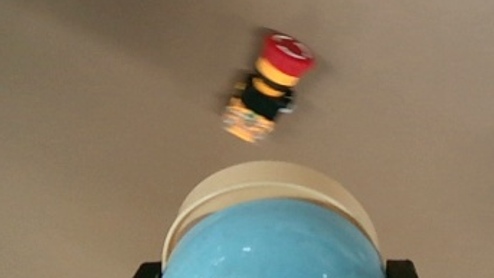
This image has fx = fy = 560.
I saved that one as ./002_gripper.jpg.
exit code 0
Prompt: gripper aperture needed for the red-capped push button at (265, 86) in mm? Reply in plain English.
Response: About 42 millimetres.

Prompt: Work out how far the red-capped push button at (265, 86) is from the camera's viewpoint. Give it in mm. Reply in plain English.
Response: The depth is 394 millimetres.

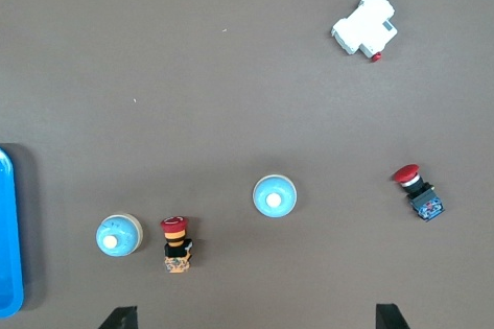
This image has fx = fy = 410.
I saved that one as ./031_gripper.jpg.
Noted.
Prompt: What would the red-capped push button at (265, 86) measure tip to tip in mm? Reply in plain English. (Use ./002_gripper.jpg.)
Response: About 82 millimetres, I think.

